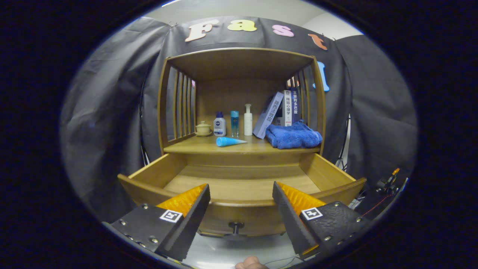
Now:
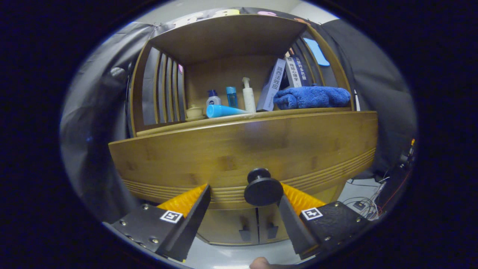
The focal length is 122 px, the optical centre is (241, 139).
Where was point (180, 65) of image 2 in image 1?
[192, 81]
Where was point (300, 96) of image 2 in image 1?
[279, 141]
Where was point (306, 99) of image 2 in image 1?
[283, 144]
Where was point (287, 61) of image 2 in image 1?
[285, 95]
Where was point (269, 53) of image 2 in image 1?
[272, 79]
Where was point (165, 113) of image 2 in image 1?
[181, 127]
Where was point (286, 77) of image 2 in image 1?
[281, 109]
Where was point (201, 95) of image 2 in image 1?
[210, 112]
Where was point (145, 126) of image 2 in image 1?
[168, 142]
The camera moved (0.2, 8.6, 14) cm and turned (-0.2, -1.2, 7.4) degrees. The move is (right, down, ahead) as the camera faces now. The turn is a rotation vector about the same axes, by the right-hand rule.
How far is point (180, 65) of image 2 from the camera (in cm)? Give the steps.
In image 1: (192, 81)
Lens distortion: too large to triangulate
Estimated depth ≈ 45.6 cm
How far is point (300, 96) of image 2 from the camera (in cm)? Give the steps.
In image 1: (279, 141)
Lens distortion: too large to triangulate
Estimated depth ≈ 20.7 cm
